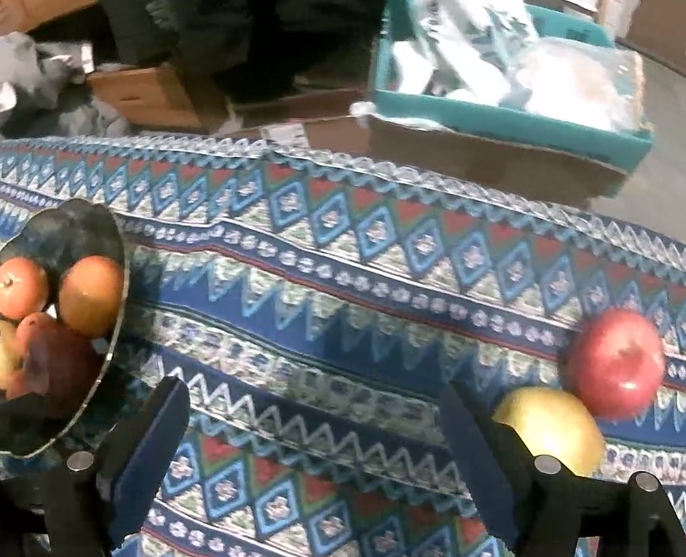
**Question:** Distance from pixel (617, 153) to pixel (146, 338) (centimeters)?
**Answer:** Approx. 52.0 cm.

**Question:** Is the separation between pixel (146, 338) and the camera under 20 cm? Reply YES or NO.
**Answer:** NO.

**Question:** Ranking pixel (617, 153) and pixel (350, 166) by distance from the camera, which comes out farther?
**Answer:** Pixel (617, 153).

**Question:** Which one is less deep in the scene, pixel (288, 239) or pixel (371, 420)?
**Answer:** Pixel (371, 420).

